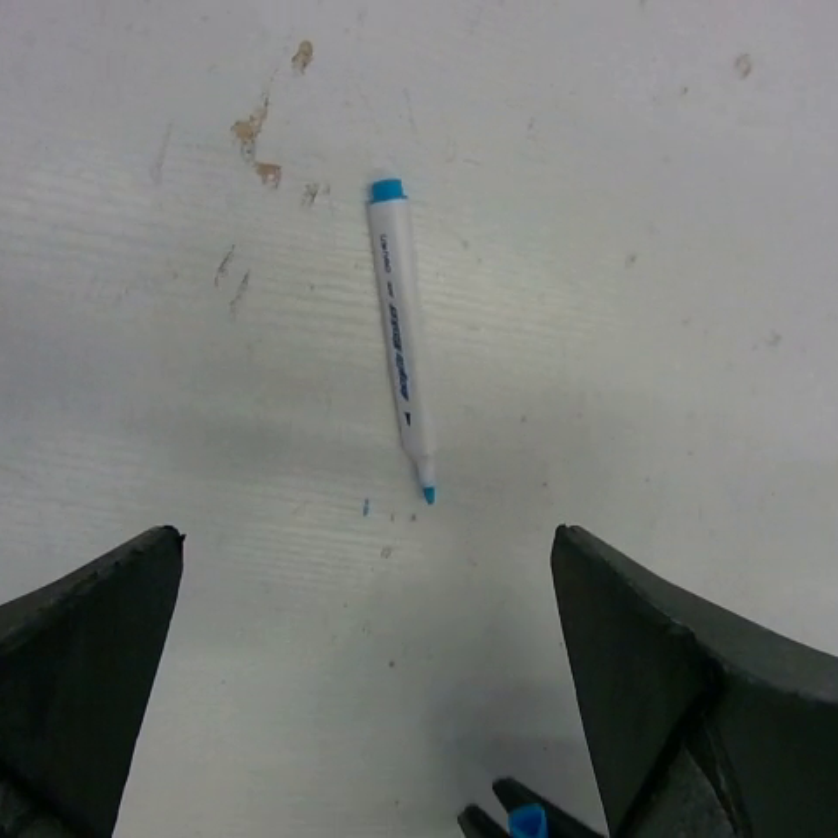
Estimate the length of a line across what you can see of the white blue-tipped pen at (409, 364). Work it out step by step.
Physical span: about 11.2 cm
Edges: (384, 179), (428, 502)
Apparent span = sqrt((428 - 384)^2 + (502 - 179)^2) = 326 px
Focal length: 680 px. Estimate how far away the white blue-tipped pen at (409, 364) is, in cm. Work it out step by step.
Distance from the camera = focal length * physical span / apparent span = 680 * 11.2 / 326 = 23.4 cm
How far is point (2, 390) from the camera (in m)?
0.21
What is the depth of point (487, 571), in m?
0.26
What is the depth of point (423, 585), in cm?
25.8
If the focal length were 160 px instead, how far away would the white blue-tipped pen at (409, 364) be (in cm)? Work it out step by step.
Distance from the camera = focal length * physical span / apparent span = 160 * 11.2 / 326 = 5.5 cm
